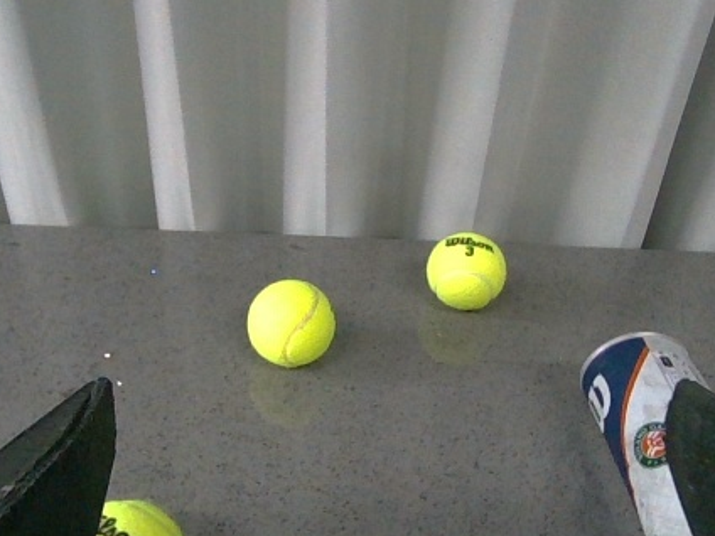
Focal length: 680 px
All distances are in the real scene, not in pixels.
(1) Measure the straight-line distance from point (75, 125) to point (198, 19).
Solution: 16.3 cm or so.
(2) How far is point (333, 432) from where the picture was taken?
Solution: Depth: 46.2 cm.
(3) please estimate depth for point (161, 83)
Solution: It's about 59.6 cm away.
